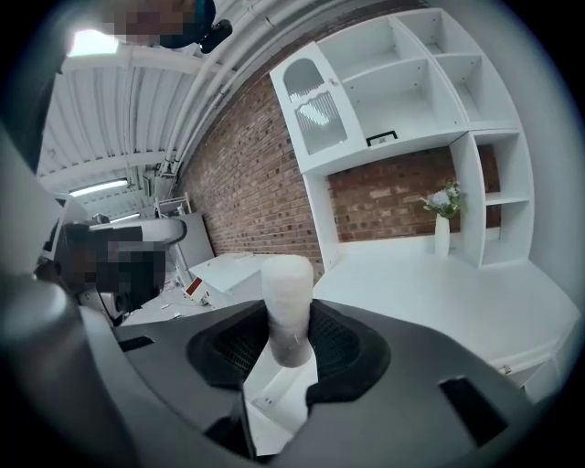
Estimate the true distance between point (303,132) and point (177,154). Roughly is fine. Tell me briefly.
Estimated: 228 cm.
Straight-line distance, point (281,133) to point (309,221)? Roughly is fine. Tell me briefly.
I get 71 cm.
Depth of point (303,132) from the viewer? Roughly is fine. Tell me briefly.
I'd say 53 cm.
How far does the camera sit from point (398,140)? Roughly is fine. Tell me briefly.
Around 35 cm.
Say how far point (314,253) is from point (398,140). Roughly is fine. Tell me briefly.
They're about 87 cm apart.
